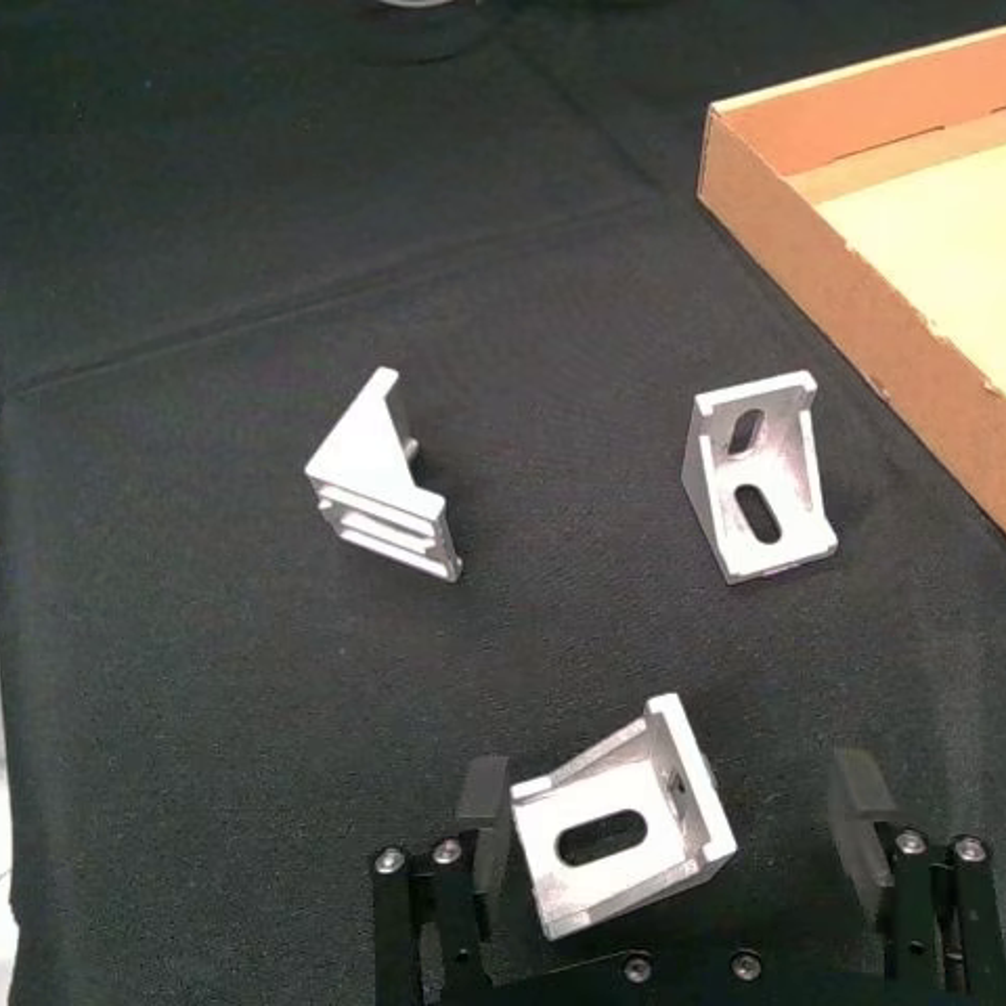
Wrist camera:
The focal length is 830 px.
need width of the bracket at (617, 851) 36mm
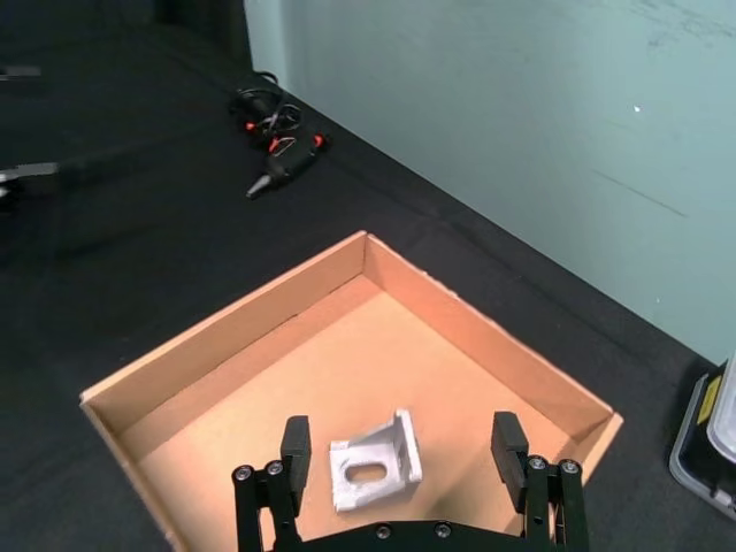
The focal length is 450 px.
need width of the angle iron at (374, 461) 33mm
